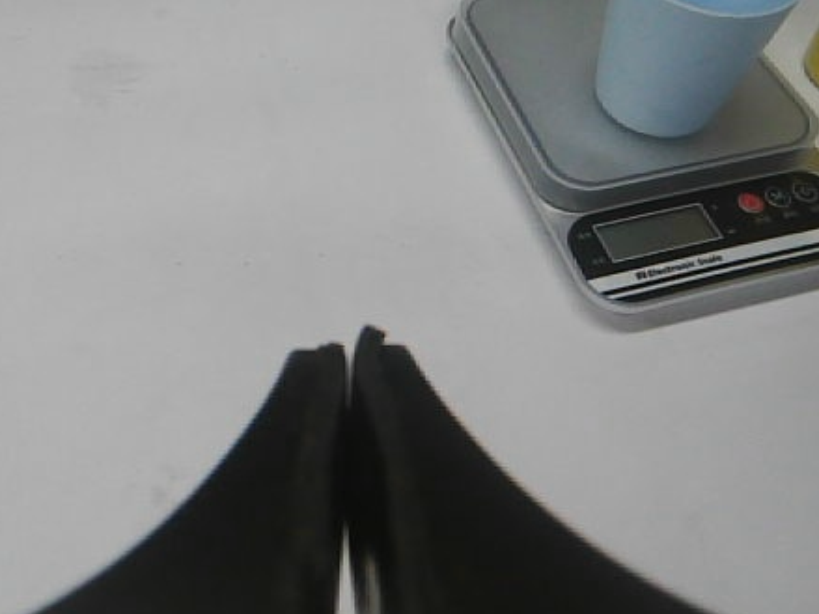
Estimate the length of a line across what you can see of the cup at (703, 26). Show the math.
Real size ≈ 6.6 cm
Endpoints: (608, 2), (767, 42)
Apparent size = √((767 - 608)² + (42 - 2)²) = 164 px
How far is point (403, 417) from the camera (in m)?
0.100
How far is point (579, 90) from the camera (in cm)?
45.1
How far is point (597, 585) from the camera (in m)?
0.067
